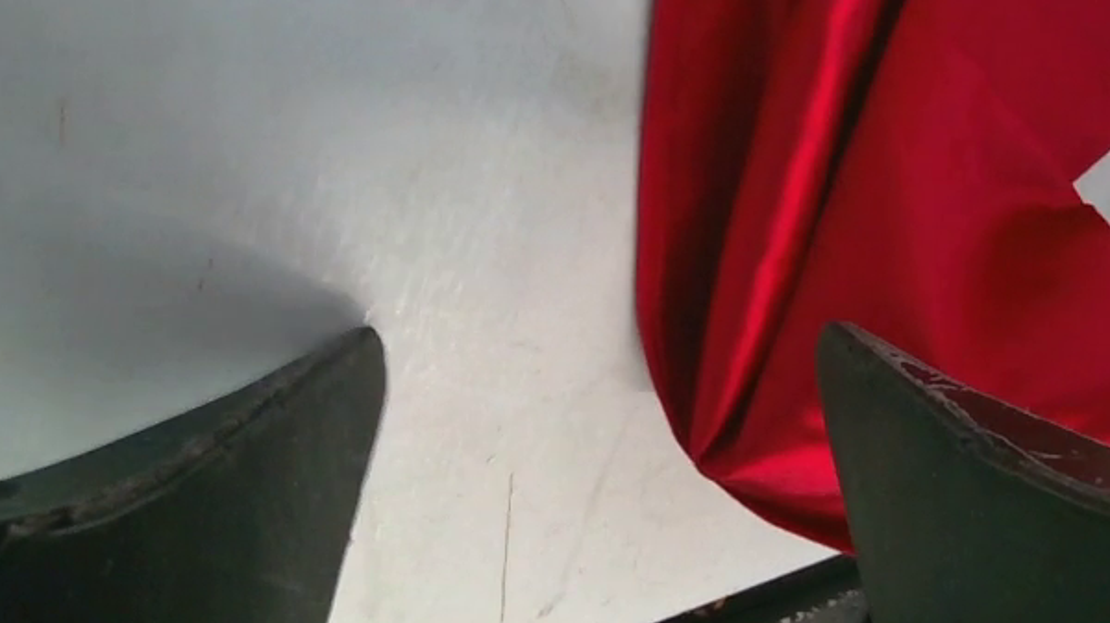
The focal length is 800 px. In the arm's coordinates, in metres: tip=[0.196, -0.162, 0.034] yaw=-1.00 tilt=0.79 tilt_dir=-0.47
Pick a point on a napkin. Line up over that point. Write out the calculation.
Napkin: pixel (900, 169)
Where the gripper would land: (494, 279)
Gap right in the image ~ 0.105 m
Gap up in the image ~ 0.006 m
Image right, in the arm's axes = (cos(yaw), sin(yaw)) = (cos(-1.00), sin(-1.00)) = (0.540, -0.841)
Image up, in the arm's axes = (-sin(yaw), cos(yaw)) = (0.841, 0.540)
Move = gap right * image right + gap up * image up = 0.105 * (0.540, -0.841) + 0.006 * (0.841, 0.540) = (0.062, -0.085) m
Goal = tip + move = (0.196, -0.162) + (0.062, -0.085) = (0.258, -0.247) m
Distance to move = sqrt(0.062**2 + (-0.085)**2) = 0.105 m
Lined up before the move (within 0.02 m)? 0.105 >= 0.02, so no
